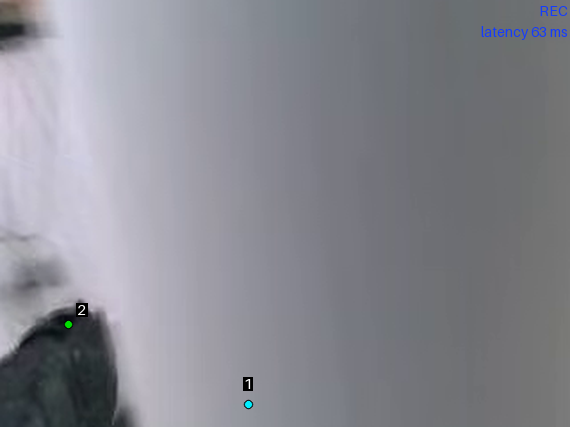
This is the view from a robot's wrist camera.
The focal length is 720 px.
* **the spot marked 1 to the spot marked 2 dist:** 0.04 m.
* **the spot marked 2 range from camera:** 0.08 m.
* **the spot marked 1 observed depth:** 0.05 m.
